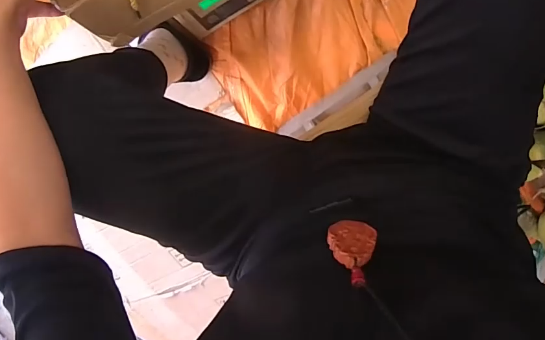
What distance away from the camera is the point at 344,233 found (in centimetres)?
28.2

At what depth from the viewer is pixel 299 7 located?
64.3 centimetres

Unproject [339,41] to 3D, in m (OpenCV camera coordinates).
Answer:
(0.115, -0.224, 0.663)

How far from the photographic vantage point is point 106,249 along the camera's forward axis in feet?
3.006

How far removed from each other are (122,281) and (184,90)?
1.795 ft

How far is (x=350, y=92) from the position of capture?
2.178 feet

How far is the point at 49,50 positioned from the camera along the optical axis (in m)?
0.700

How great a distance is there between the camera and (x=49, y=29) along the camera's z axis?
2.295 ft

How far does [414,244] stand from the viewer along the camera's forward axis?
0.975ft

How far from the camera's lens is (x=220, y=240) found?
1.370 feet

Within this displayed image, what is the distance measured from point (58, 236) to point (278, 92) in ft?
1.644

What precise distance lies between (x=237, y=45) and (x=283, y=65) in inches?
3.59

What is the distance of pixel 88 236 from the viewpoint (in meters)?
0.902

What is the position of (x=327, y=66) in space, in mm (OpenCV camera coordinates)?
(99, -185, 693)

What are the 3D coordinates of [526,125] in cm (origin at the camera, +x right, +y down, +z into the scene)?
(25.1, -3.6, 33.5)
